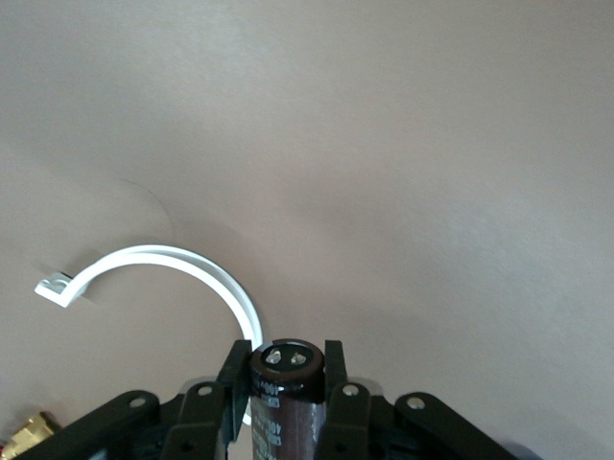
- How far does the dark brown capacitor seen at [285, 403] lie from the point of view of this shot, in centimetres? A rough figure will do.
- around 13 cm
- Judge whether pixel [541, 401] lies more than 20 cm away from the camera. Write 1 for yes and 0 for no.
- 1
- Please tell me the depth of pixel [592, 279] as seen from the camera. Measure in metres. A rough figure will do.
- around 0.29 m
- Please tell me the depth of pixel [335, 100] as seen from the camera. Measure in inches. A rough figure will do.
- around 10 in
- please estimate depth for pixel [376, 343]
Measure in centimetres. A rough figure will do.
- around 31 cm
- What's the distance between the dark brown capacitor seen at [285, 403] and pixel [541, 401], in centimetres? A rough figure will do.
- around 30 cm
